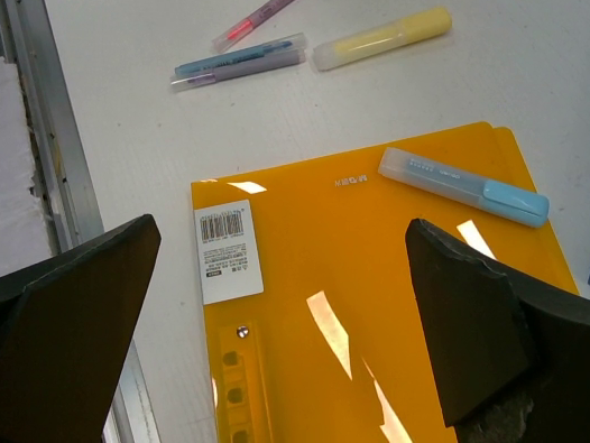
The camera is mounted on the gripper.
What's the remaining forward stroke to the blue pen? Answer in a sentence.
Answer:
Depth-wise, along the approach, the blue pen lies in front of the fingers by 10.9 cm.
what sideways move puts the gripper in line with the blue pen? Answer in a sentence.
Answer:
The TCP must translate sideways to align with the blue pen, by 11.9 cm right.
